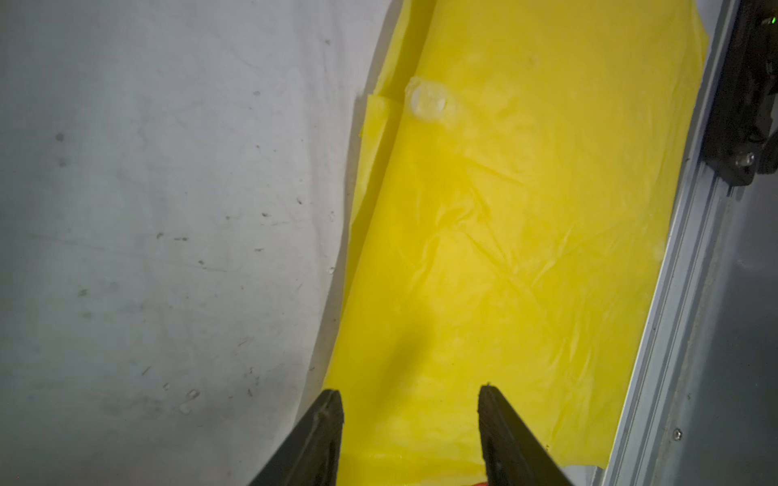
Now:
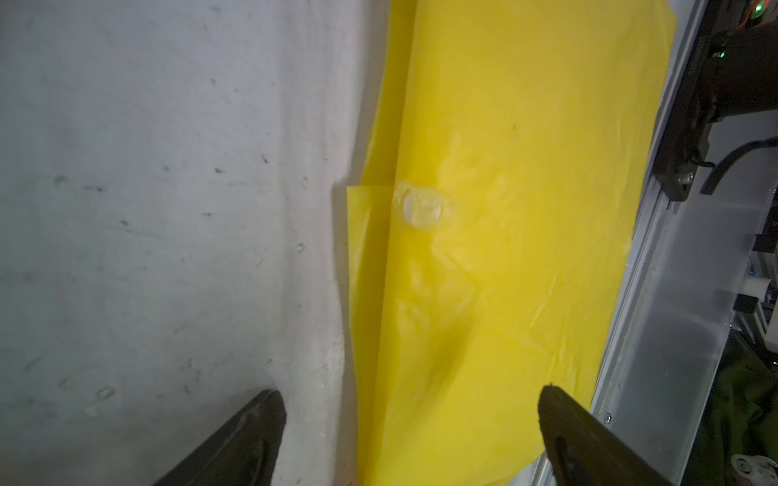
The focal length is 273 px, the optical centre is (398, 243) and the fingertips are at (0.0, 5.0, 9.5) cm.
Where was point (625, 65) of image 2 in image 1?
[657, 54]
